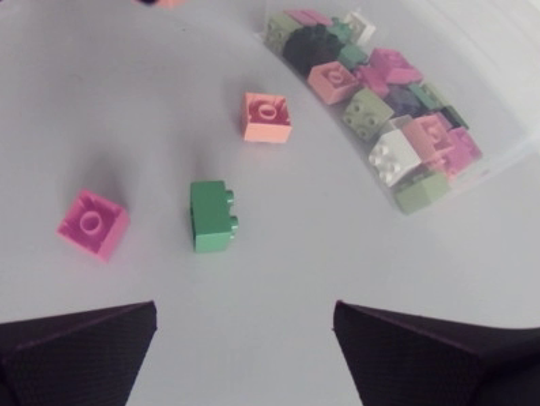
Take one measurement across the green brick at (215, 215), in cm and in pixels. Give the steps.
Real size: about 2.1 cm
Opposite edges: (191, 218), (232, 214)
Size in pixels = sqrt((232 - 191)^2 + (218 - 214)^2) = 41 px
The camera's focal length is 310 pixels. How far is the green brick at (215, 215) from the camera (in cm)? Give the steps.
Depth = focal length * real size / size in pixels = 310 * 2.1 / 41 = 15.9 cm
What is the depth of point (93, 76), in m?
0.223
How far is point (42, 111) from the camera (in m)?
0.203
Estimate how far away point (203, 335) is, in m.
0.167
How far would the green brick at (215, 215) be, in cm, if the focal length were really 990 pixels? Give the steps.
Depth = focal length * real size / size in pixels = 990 * 2.1 / 41 = 50.7 cm
